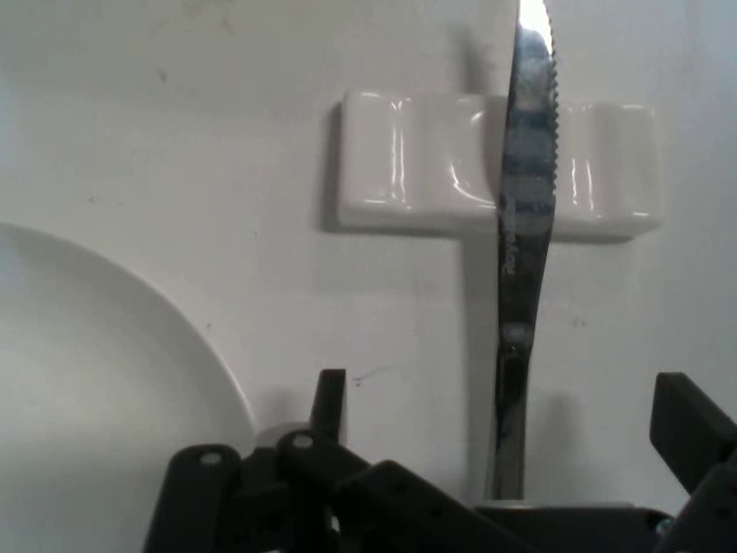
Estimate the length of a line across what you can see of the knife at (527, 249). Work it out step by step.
True size ≈ 1.5 cm
Edge pixels: (498, 249), (548, 250)
Apparent size = sqrt((548 - 498)^2 + (250 - 249)^2) = 50 px
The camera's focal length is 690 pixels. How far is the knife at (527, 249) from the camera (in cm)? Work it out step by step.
Distance = focal length * true size / apparent size = 690 * 1.5 / 50 = 20.7 cm
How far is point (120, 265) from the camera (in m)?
0.195
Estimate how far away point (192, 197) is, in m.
0.217
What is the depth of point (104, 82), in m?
0.217
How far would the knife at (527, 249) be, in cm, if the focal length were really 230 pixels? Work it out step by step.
Distance = focal length * true size / apparent size = 230 * 1.5 / 50 = 6.9 cm
